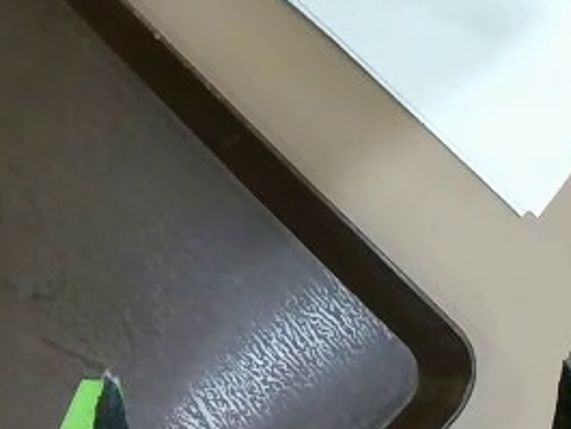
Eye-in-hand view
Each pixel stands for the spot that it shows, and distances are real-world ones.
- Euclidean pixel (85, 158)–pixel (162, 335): 10.5 centimeters
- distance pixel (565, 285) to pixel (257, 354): 18.1 centimeters
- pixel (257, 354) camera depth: 39.7 centimeters
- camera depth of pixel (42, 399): 37.6 centimeters
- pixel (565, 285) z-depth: 43.1 centimeters
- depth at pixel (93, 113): 42.4 centimeters
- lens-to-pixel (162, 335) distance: 39.3 centimeters
